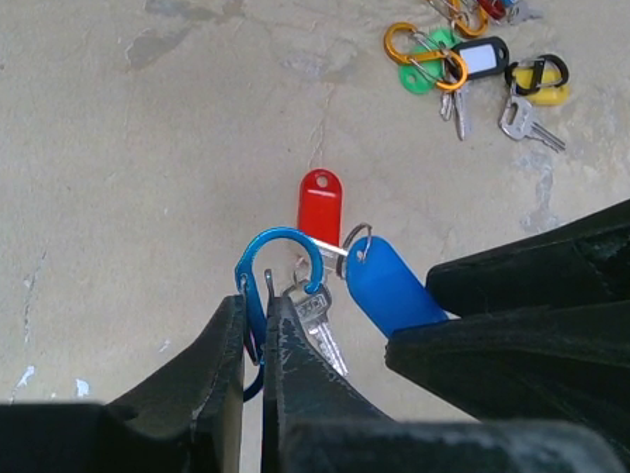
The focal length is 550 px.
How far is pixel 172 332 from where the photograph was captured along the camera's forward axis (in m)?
0.240

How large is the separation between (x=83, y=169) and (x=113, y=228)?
28mm

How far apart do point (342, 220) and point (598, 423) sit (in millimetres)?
179

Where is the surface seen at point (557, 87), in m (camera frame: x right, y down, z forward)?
(0.152, -0.093, 0.346)

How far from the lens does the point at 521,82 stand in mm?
333

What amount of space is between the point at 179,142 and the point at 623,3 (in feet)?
1.107

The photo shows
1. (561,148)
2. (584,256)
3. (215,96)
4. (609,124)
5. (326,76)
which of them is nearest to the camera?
(584,256)

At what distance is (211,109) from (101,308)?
0.103 metres

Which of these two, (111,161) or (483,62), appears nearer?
(111,161)

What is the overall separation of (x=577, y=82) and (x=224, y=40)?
0.239m

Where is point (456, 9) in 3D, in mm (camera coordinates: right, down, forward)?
(82, -132, 317)

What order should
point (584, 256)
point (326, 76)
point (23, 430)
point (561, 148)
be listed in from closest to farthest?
point (23, 430) < point (584, 256) < point (326, 76) < point (561, 148)

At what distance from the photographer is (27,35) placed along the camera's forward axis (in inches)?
8.76

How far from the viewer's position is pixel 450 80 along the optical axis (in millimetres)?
310

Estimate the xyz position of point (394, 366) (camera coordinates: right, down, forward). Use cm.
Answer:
(2.1, 3.5, 15.0)

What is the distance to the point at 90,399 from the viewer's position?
0.733ft

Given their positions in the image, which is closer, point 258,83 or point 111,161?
point 111,161

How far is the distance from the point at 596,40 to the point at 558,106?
66mm

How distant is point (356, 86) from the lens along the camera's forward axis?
11.41 inches

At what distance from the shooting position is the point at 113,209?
0.233 m

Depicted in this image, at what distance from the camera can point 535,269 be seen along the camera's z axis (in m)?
0.138

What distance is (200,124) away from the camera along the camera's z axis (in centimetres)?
25.2

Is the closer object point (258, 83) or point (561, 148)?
point (258, 83)
